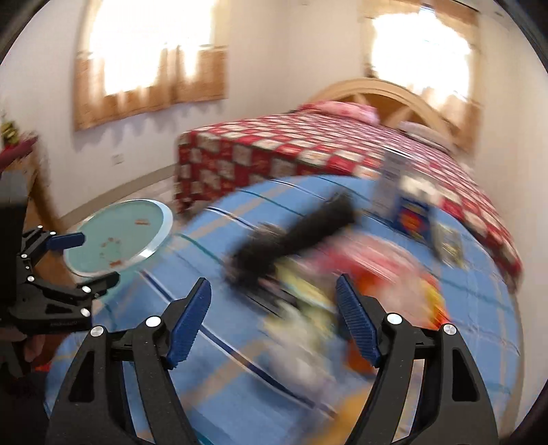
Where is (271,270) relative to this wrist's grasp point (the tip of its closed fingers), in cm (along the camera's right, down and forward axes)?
(-0.1, 0.4, 5.1)

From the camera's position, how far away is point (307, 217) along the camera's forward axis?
0.161 m

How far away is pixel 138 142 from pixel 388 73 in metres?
2.665

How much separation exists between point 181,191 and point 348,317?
1258mm

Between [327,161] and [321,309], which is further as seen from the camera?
[327,161]

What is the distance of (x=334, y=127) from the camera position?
1284 millimetres

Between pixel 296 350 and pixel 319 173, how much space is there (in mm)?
598

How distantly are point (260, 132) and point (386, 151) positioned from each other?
714mm

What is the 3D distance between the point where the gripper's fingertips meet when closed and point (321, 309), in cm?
4.8

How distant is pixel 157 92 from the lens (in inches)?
51.14

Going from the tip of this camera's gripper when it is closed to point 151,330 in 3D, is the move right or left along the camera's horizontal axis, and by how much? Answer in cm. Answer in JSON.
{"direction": "left", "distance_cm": 4.5}

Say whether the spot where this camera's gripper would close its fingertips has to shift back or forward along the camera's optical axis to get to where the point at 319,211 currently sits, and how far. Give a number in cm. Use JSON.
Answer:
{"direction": "forward", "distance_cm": 2.6}

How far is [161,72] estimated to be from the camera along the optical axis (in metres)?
1.201

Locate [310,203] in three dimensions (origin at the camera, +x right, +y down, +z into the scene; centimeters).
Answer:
(6.9, -3.8, 37.3)

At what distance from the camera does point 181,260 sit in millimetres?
232

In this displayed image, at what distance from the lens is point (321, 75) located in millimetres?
2102

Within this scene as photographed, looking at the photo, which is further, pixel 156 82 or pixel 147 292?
pixel 156 82

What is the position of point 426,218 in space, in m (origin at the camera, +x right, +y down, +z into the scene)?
(0.269, -0.011, 0.296)

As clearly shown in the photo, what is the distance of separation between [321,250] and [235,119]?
2.495 m

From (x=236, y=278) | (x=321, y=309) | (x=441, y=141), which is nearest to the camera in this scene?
(x=321, y=309)

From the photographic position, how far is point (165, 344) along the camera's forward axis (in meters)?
0.059

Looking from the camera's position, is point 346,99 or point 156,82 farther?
point 346,99

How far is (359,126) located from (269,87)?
5.130ft

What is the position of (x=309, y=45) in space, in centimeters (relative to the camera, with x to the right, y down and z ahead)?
(49.0, -228.7, 194.1)

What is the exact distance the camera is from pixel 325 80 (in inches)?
83.05

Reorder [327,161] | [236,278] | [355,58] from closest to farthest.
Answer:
[236,278] < [327,161] < [355,58]

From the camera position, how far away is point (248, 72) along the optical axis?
202.8 cm
